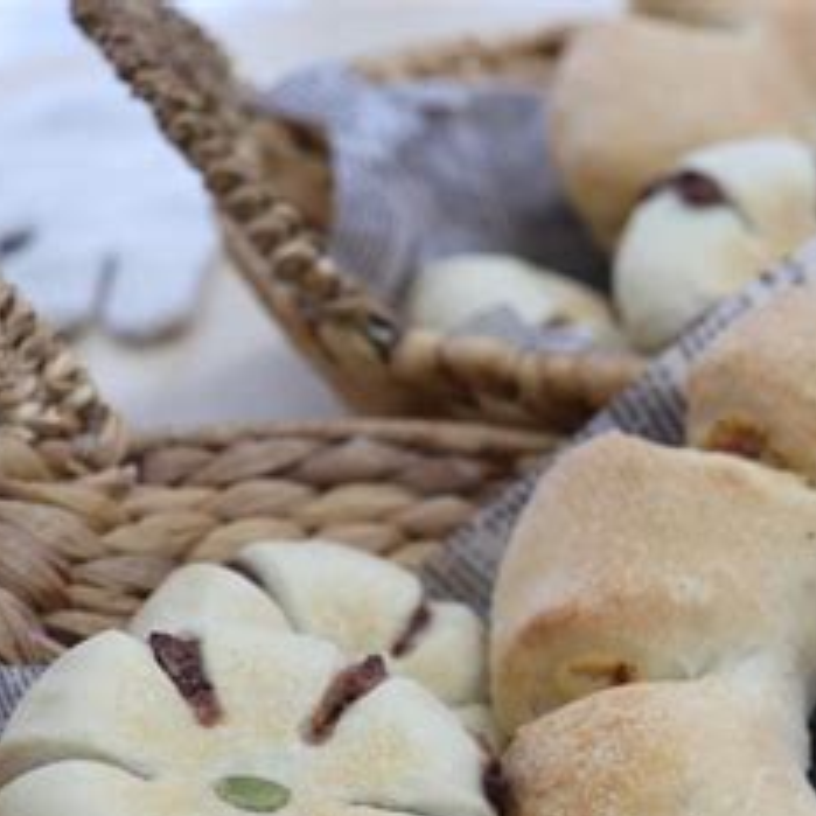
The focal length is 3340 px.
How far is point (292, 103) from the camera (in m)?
1.020
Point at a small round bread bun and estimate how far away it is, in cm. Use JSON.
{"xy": [737, 225], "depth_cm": 92.3}
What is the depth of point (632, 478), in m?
0.753
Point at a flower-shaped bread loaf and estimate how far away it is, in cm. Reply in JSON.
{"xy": [337, 614], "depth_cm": 74.7}
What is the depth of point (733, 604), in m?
0.737
